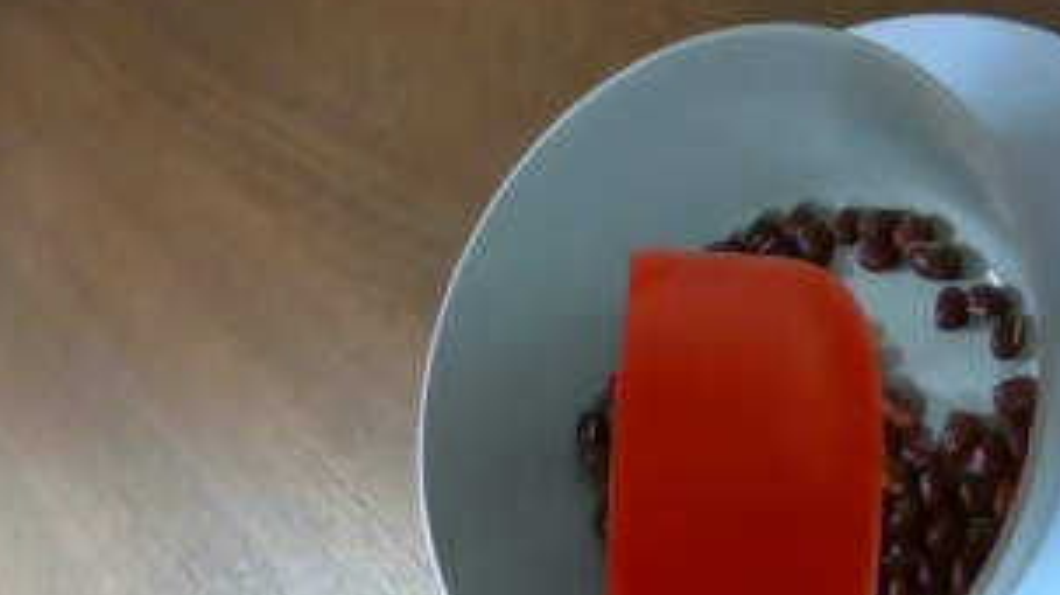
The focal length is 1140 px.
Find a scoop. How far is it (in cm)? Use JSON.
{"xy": [743, 477], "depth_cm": 9.8}
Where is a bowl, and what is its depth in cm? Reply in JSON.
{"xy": [757, 120], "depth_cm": 20.5}
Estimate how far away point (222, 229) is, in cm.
44.5
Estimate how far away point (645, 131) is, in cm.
21.0
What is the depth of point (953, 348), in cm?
19.9
